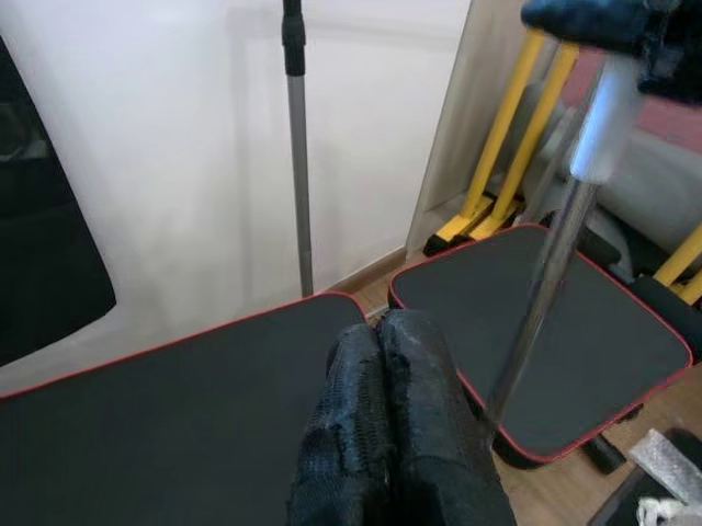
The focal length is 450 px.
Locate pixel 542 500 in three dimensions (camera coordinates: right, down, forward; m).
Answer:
(0.368, 0.475, 0.874)

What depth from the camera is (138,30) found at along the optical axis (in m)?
0.478

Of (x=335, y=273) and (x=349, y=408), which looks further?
(x=335, y=273)

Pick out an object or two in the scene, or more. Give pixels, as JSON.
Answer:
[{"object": "broom handle", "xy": [550, 274]}]

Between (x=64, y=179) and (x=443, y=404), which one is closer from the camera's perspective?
(x=443, y=404)

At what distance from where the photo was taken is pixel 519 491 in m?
0.879

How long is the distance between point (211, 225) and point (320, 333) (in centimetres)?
31.9

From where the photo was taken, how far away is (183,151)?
1.984 ft

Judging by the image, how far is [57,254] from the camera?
0.506m

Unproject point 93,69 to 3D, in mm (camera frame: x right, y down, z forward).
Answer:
(-285, -208, 469)

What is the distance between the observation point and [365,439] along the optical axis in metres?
0.063

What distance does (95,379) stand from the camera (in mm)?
440

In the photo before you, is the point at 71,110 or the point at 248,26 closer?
the point at 71,110

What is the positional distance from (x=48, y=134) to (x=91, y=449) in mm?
314

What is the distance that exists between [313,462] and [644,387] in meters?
0.576

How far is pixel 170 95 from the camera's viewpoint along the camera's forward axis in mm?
546

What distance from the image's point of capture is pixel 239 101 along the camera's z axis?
24.16 inches

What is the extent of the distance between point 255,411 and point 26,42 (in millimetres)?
419
